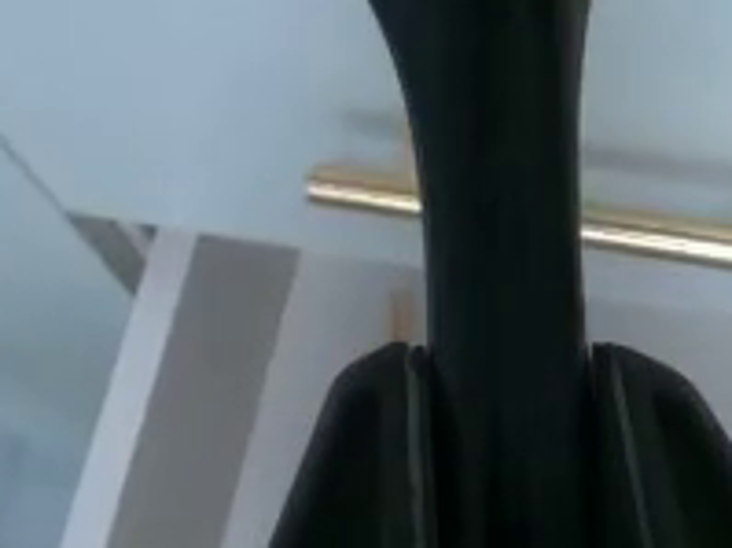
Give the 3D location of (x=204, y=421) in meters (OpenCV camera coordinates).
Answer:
(-0.073, 0.067, 0.545)

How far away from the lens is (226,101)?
0.34 m

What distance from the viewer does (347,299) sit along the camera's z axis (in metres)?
0.62

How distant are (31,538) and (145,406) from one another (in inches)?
23.52

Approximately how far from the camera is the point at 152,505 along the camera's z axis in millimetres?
504

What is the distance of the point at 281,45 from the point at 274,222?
0.324ft

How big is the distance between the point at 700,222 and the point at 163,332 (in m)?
0.24

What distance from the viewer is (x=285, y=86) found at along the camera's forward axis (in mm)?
330

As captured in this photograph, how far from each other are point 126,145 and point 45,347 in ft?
0.80

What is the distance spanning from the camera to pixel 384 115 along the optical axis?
0.34 m

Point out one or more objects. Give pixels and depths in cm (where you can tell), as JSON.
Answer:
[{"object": "open drawer", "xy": [215, 454], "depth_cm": 55.9}, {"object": "black utensil", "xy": [483, 193]}]

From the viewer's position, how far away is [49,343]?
594 mm

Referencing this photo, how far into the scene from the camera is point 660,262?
1.221 feet

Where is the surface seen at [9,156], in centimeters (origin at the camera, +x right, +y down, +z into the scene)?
(-11.5, -3.7, 40.4)

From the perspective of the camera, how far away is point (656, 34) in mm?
276
